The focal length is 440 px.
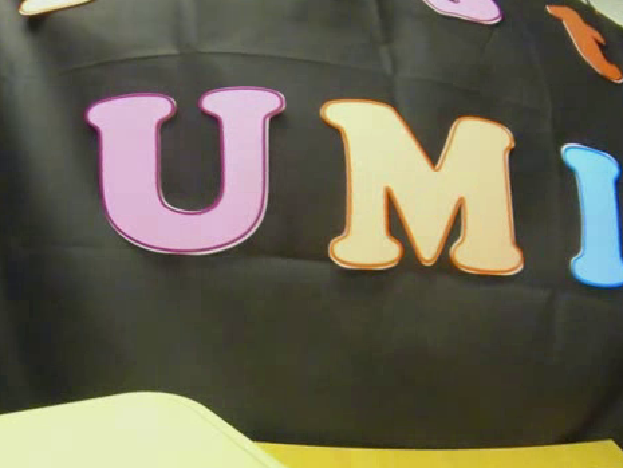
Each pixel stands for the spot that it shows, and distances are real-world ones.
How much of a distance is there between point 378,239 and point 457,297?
0.551ft

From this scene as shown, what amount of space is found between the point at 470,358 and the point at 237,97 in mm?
599

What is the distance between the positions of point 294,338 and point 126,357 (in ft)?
0.936

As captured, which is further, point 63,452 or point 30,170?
point 30,170

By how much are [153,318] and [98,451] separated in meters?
0.488

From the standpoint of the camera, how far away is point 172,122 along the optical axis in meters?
0.630

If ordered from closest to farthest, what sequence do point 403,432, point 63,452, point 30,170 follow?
point 63,452 < point 30,170 < point 403,432

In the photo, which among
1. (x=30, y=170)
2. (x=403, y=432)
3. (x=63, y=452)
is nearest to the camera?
(x=63, y=452)

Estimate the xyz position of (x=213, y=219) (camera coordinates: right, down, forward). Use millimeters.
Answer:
(-147, -27, 639)

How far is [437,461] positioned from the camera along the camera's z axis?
59.5 cm

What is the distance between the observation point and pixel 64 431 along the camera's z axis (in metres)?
0.176

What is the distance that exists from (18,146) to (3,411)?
0.582 metres

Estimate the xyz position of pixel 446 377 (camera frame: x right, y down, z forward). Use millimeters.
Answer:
(248, 253, 672)

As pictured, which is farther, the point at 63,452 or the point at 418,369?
the point at 418,369

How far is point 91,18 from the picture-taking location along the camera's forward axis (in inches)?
24.20

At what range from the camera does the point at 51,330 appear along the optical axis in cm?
61.2

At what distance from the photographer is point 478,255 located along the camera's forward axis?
0.664 metres

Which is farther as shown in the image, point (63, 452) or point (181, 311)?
point (181, 311)

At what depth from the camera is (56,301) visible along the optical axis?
612 millimetres

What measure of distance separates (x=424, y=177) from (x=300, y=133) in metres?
0.202

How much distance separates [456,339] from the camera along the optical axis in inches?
26.30

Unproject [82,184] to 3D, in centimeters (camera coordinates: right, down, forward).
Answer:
(-36.0, -10.8, 61.9)

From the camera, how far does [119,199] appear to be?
0.625 metres
